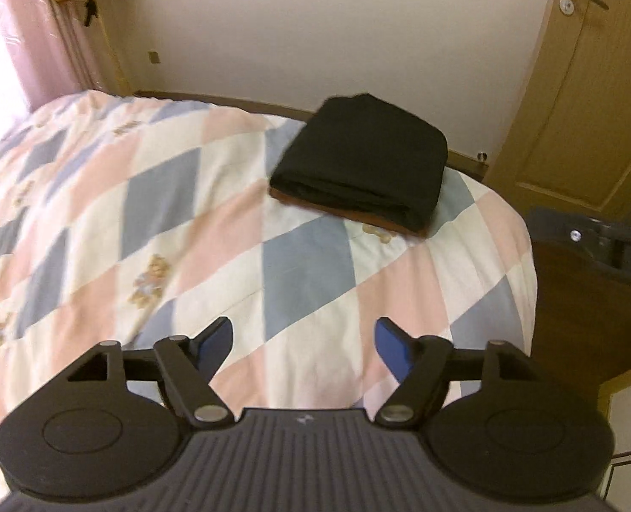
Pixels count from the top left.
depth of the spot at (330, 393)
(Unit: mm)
Maybe 337 mm.
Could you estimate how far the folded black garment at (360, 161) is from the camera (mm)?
Close to 428 mm.
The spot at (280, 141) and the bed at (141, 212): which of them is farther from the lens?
The spot at (280, 141) is the more distant one.
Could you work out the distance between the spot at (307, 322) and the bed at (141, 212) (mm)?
Roughly 307 mm.
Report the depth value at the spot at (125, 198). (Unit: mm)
The camera is 444 mm from the spot at (125, 198).
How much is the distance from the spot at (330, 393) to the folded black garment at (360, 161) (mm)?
That's roughly 304 mm.
